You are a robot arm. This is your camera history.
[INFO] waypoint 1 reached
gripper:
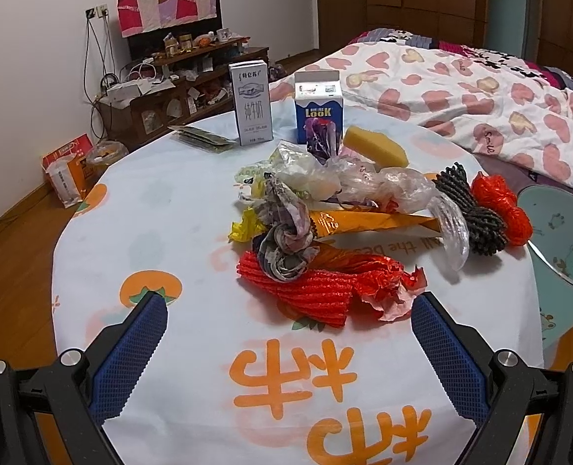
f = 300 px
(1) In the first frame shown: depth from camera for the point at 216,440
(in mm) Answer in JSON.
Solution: {"result_mm": 159}
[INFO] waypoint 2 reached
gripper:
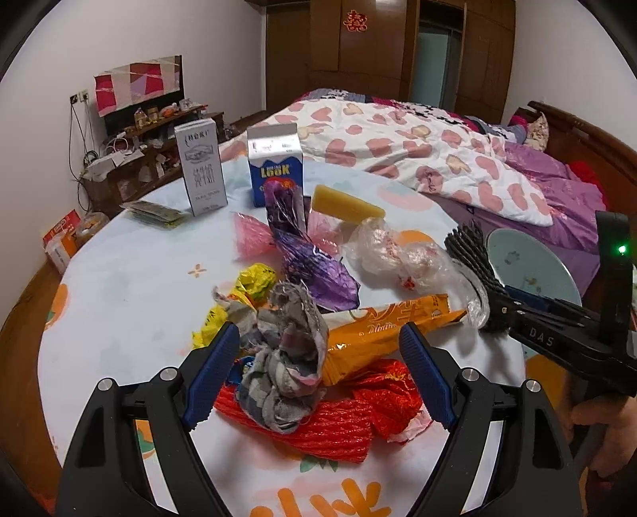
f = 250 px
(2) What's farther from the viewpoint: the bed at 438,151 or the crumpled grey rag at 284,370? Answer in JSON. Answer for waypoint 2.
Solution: {"result": "bed"}
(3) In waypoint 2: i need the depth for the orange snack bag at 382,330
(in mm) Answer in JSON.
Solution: {"result_mm": 165}
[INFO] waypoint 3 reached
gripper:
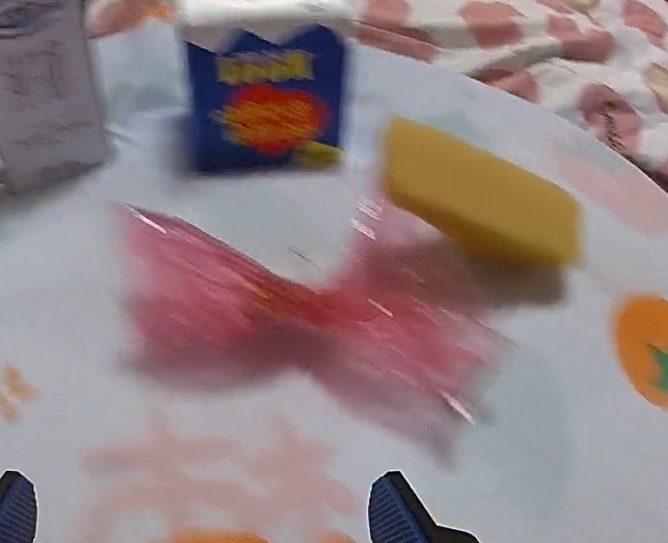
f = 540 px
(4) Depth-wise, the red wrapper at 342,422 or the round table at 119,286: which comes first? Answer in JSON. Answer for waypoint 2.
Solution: {"result": "red wrapper"}
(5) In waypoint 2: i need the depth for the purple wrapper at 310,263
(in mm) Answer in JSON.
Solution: {"result_mm": 204}
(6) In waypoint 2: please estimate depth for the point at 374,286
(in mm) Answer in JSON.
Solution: {"result_mm": 239}
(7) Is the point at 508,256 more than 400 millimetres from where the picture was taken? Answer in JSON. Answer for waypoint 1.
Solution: {"result": false}
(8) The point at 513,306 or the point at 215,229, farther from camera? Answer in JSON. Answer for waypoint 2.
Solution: {"result": "point at 215,229"}
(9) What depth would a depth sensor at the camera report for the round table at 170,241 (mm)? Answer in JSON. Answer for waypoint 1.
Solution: {"result_mm": 319}
